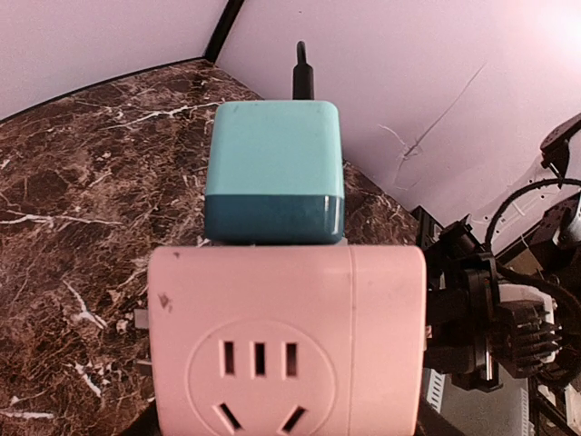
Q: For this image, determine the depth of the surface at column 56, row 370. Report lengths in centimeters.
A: 22.0 centimetres.
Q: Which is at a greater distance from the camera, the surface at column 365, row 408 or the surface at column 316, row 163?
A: The surface at column 316, row 163.
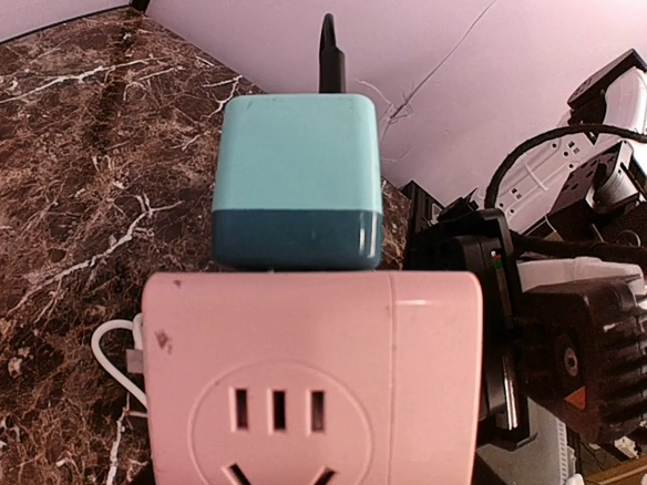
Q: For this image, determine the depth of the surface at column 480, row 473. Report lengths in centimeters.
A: 8.4 centimetres.
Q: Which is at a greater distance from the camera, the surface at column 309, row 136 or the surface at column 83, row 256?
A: The surface at column 83, row 256.
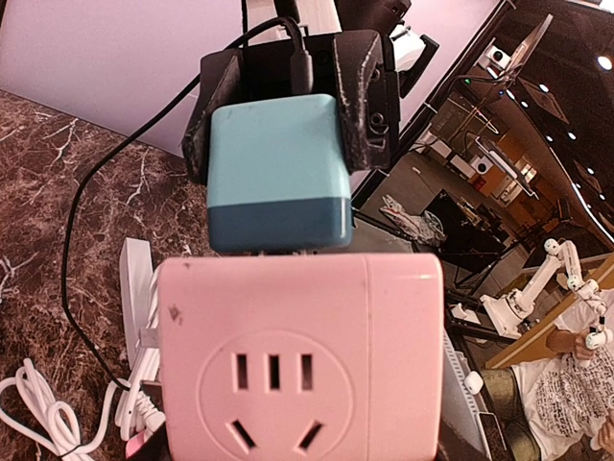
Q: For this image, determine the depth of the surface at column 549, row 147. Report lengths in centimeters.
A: 416.7 centimetres.
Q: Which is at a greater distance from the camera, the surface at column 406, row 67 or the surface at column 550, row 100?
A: The surface at column 550, row 100.
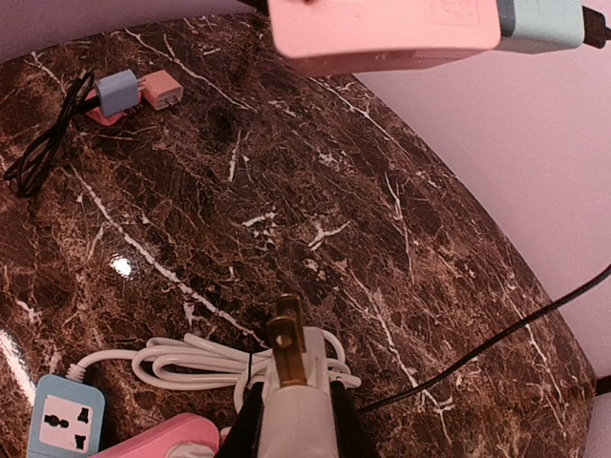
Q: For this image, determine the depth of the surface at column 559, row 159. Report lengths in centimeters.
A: 42.0 centimetres.
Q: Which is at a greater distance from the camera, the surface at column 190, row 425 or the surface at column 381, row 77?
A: The surface at column 381, row 77.
